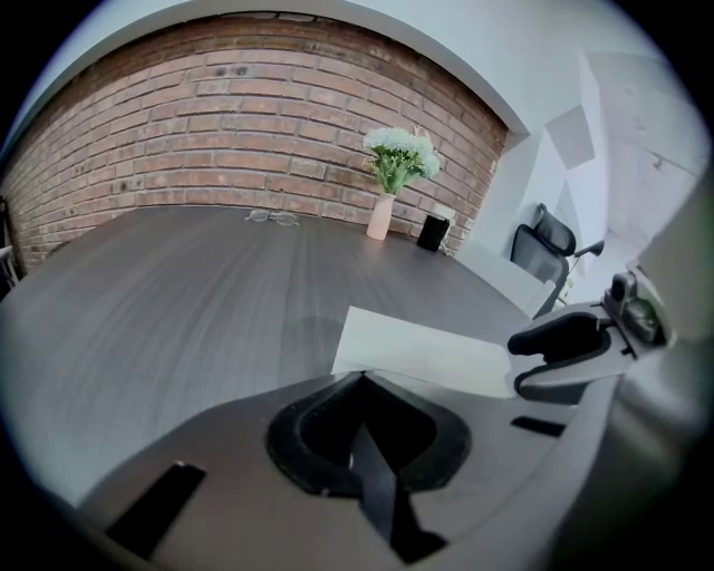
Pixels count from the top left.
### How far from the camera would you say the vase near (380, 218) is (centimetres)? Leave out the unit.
44.6

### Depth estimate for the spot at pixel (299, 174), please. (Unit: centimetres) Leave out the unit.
44.8

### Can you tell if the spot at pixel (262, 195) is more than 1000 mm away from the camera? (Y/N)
N

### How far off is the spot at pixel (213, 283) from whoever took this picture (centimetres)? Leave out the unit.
15.7

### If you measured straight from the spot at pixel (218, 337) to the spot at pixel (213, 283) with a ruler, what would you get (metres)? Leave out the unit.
0.080

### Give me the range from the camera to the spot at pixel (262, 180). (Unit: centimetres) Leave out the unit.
42.5

